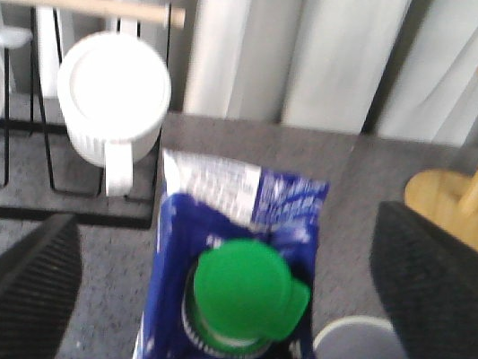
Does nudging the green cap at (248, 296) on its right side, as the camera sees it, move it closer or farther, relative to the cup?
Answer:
Closer.
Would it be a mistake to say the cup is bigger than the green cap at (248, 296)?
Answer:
No.
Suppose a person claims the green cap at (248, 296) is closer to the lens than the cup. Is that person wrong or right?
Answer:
Right.
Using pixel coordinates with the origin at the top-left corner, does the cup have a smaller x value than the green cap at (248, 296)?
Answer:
Yes.
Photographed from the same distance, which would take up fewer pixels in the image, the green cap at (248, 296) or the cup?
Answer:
The green cap.
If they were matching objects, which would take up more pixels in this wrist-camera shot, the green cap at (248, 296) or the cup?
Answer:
The green cap.
